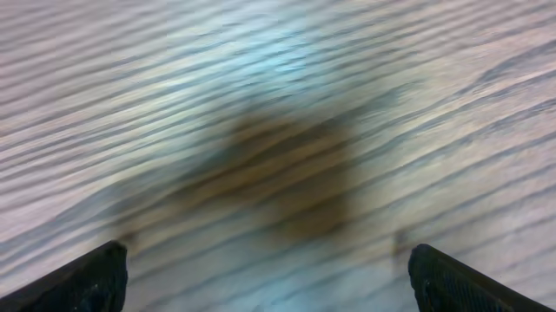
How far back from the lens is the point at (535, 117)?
Estimated at 10.3 cm.
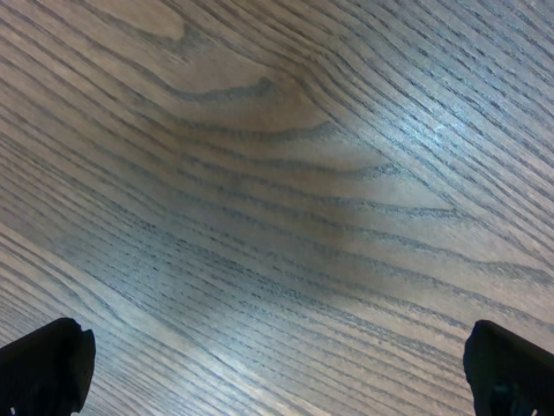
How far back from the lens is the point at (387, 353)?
Estimated at 18.1 cm.
